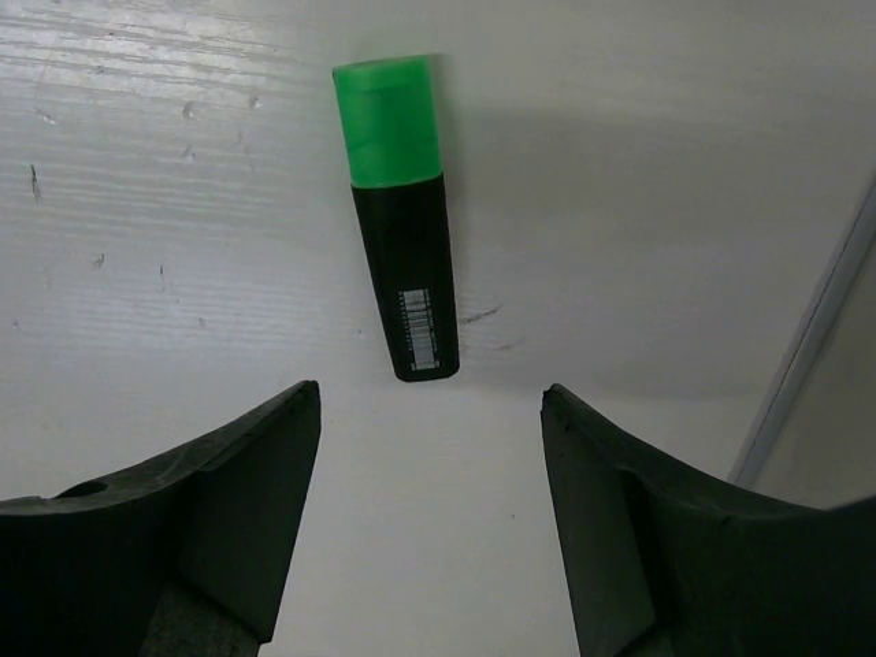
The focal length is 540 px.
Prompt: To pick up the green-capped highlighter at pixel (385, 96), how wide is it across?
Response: Approx. 0.026 m

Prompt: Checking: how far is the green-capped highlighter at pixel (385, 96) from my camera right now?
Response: Approx. 0.142 m

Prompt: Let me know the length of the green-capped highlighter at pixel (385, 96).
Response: Approx. 0.103 m

